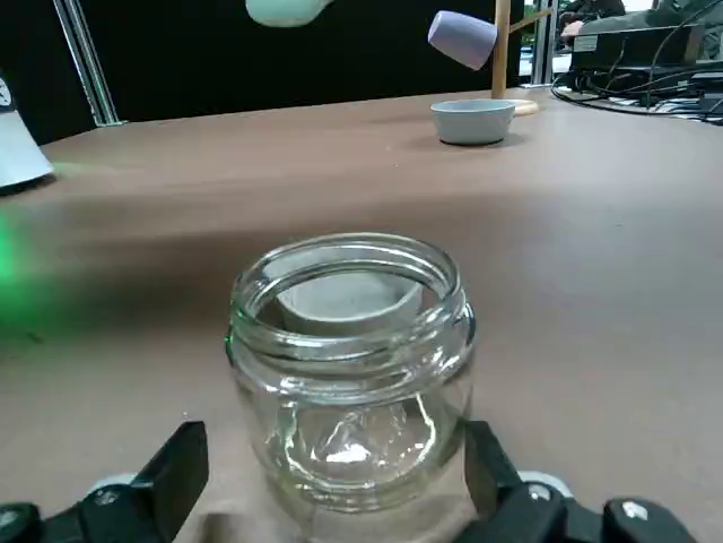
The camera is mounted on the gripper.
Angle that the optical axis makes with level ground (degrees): 27°
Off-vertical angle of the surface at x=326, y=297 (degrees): 70°
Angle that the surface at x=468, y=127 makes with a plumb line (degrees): 9°
